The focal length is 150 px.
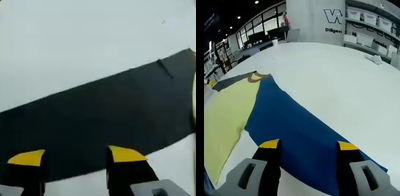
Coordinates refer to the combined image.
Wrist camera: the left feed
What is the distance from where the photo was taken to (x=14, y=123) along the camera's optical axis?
6.32 inches

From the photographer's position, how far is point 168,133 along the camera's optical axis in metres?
0.196

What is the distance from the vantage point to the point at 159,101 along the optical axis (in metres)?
0.222

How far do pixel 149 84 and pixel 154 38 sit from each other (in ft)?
0.487

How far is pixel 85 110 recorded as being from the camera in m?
0.191

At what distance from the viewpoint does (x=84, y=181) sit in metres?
0.147

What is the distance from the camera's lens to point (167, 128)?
20.1cm

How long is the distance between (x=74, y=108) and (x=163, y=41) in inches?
10.77

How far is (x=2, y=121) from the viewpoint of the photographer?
0.157 meters

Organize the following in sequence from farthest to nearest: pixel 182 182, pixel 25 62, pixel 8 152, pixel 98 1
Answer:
pixel 98 1 → pixel 25 62 → pixel 182 182 → pixel 8 152

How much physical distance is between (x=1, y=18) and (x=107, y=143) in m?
0.336

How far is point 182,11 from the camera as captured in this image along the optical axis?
1.723 ft

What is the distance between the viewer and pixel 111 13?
0.343 meters

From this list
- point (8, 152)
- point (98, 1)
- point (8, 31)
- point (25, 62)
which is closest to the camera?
point (8, 152)

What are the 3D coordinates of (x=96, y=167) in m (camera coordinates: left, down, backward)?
(-0.001, 0.077, -0.158)

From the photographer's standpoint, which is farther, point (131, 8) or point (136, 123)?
point (131, 8)

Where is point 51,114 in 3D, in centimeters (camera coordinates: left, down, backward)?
(5.6, 2.1, -17.8)

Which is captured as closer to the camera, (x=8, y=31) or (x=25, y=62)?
(x=25, y=62)

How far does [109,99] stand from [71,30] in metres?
0.162

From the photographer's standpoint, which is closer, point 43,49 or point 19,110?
point 19,110

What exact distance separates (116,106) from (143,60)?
0.115 meters

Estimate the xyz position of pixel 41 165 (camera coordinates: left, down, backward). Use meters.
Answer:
(0.035, 0.045, -0.088)

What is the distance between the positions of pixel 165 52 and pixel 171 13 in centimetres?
29.9
